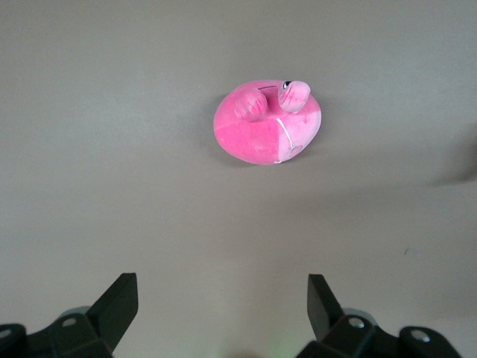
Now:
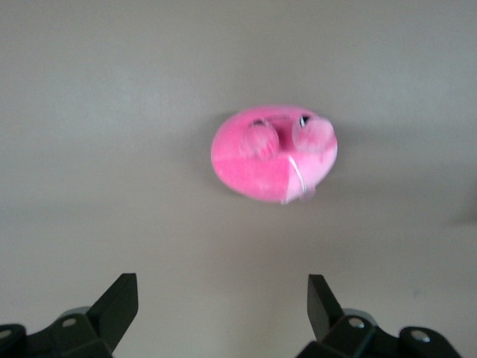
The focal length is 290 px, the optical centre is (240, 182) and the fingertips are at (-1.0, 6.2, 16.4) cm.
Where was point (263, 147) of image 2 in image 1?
[253, 105]
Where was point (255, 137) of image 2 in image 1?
[246, 98]
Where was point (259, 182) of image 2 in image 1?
[254, 143]
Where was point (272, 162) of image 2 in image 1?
[263, 123]
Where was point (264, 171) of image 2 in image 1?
[258, 132]
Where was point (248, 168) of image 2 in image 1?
[244, 130]
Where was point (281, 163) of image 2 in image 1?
[271, 123]
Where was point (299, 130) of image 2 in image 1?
[283, 91]
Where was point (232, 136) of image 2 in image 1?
[229, 105]
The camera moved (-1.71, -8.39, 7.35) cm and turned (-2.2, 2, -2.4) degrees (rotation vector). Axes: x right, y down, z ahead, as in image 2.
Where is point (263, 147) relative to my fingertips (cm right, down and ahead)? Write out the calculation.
Match in image 1: (253, 105)
Lens distortion: small
Corrected for the turn = (253, 105) rotated by (2.2, -2, 2.4) degrees = (246, 93)
Shift in y = 93 − 147 = -54 px
Pixels from centre = 93 − 182 = -89 px
Depth = (focal length × move down − pixels from centre × move ahead) ÷ shift = (290 × (-8.39) − (-89) × 7.35) ÷ (-54) = (-2433.1 − (-654.15)) ÷ (-54) = -1778.95 ÷ (-54) = 32.9 cm
Right of the camera = (x − centre x) × depth ÷ focal length = (263 − 240) × 32.9 ÷ 290 = 2.6 cm
Down from the camera = (y − centre y) × depth ÷ focal length = (147 − 182) × 32.9 ÷ 290 = -4.0 cm
From the fingertips = (right, down, depth) − fingertips = (2.6, -4.0, 32.9) − (-1.0, 6.2, 16.4) = (3.6, -10.2, 16.5) cm
If I closed now, would that point be between the fingertips? no
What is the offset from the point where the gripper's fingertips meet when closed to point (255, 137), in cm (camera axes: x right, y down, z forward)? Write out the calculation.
Match in image 1: (246, 98)
Lens distortion: small
Corrected for the turn = (246, 98) rotated by (2.2, -2, 2.4) degrees = (240, 86)
Shift in y = 86 − 137 = -51 px
Pixels from centre = 86 − 182 = -96 px
Depth = (focal length × move down − pixels from centre × move ahead) ÷ shift = (290 × (-8.39) − (-96) × 7.35) ÷ (-51) = (-2433.1 − (-705.6)) ÷ (-51) = -1727.5 ÷ (-51) = 33.9 cm
Right of the camera = (x − centre x) × depth ÷ focal length = (255 − 240) × 33.9 ÷ 290 = 1.8 cm
Down from the camera = (y − centre y) × depth ÷ focal length = (137 − 182) × 33.9 ÷ 290 = -5.3 cm
From the fingertips = (right, down, depth) − fingertips = (1.8, -5.3, 33.9) − (-1.0, 6.2, 16.4) = (2.8, -11.5, 17.5) cm
If I closed now, would that point be between the fingertips? no
